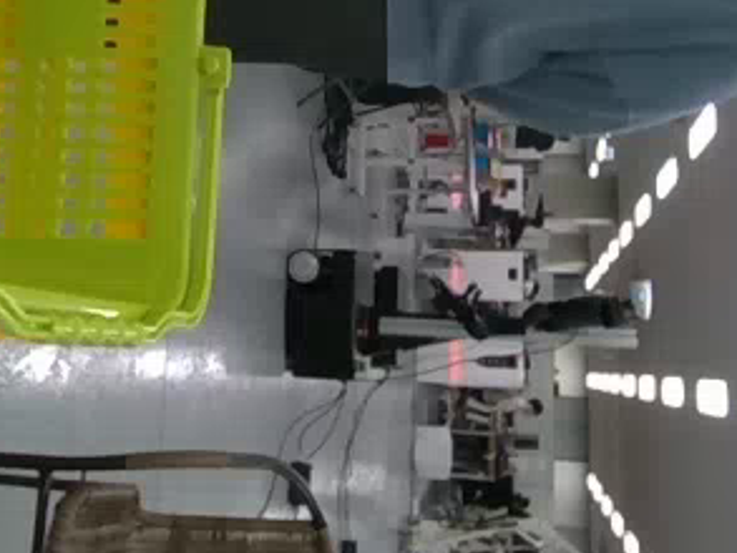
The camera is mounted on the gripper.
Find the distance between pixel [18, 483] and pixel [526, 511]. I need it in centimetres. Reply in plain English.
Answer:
A string stretched from pixel [18, 483] to pixel [526, 511] would measure 734.0 centimetres.
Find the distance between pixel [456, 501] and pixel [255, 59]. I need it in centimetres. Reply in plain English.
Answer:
A string stretched from pixel [456, 501] to pixel [255, 59] would measure 770.9 centimetres.
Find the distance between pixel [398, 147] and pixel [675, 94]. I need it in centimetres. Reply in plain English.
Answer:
A string stretched from pixel [398, 147] to pixel [675, 94] would measure 578.0 centimetres.
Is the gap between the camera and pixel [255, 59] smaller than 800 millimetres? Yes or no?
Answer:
No.
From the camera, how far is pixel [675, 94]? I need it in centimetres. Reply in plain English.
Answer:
In camera coordinates, pixel [675, 94] has a depth of 152.8 centimetres.
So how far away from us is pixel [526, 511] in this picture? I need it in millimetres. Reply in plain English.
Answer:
The depth of pixel [526, 511] is 8915 millimetres.
